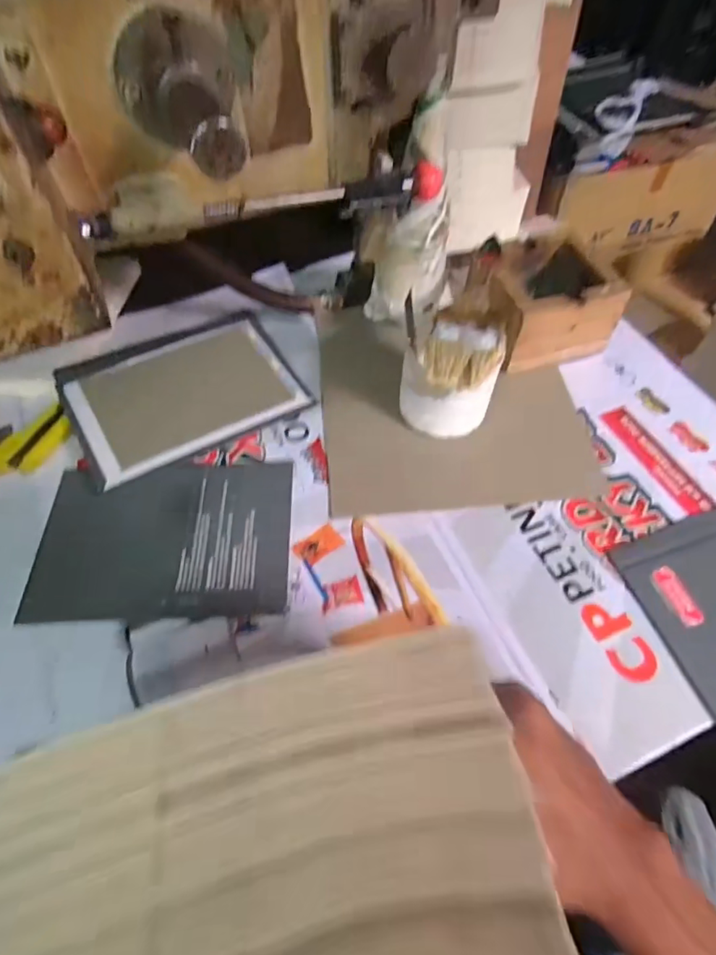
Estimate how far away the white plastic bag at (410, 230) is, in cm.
47.6
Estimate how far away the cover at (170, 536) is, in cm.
45.5
